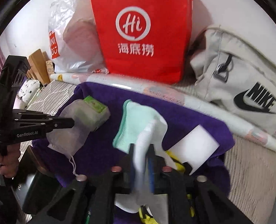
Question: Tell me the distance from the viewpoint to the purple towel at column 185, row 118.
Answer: 18.8 cm

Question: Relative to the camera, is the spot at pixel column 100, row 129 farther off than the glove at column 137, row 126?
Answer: Yes

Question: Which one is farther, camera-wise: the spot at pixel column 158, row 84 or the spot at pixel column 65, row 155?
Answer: The spot at pixel column 158, row 84

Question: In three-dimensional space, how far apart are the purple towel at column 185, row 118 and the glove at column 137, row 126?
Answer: 9.7 cm

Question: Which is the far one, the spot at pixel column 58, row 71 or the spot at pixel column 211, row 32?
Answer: The spot at pixel column 58, row 71

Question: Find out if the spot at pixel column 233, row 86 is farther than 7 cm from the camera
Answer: Yes

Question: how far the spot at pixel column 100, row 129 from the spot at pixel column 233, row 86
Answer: 27.8 cm

